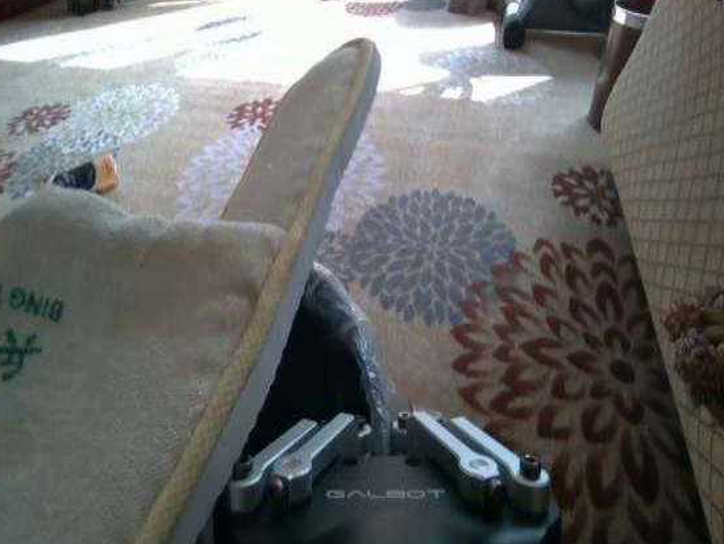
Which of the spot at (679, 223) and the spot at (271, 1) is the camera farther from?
spot at (271, 1)
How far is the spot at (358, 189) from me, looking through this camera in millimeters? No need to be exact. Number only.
1108
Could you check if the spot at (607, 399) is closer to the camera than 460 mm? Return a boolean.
false
